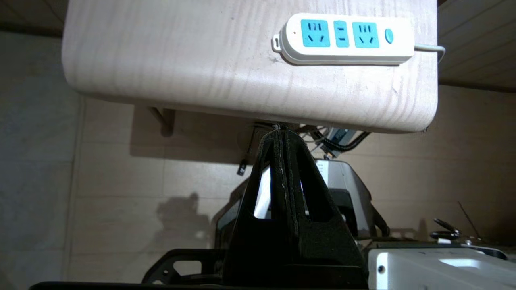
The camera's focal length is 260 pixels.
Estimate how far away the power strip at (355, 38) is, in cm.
33.1
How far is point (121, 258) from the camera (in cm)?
103.3
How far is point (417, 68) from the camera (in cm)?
35.8
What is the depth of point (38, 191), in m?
0.978
